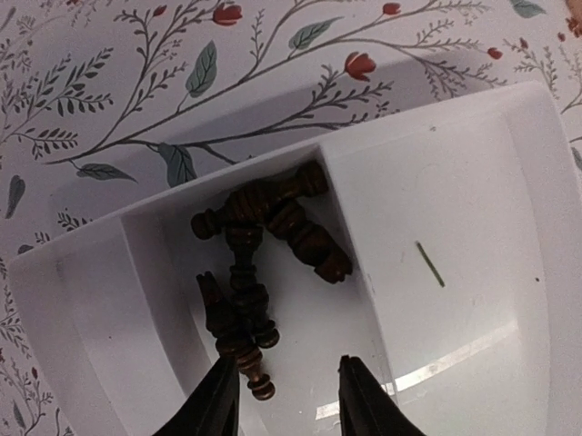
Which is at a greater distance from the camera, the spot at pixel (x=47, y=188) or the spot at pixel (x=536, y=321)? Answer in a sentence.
Between the spot at pixel (x=47, y=188) and the spot at pixel (x=536, y=321), the object deeper in the scene is the spot at pixel (x=47, y=188).
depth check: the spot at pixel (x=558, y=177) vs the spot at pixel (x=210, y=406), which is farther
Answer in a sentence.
Ranking the spot at pixel (x=558, y=177) and the spot at pixel (x=210, y=406) by depth, the farther comes out as the spot at pixel (x=558, y=177).
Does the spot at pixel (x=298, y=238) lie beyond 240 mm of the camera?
no
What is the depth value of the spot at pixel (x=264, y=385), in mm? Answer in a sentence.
The estimated depth of the spot at pixel (x=264, y=385) from the camera is 127 mm.
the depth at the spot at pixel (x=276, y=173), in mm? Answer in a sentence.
Along the camera's viewing axis, the spot at pixel (x=276, y=173) is 129 mm out.
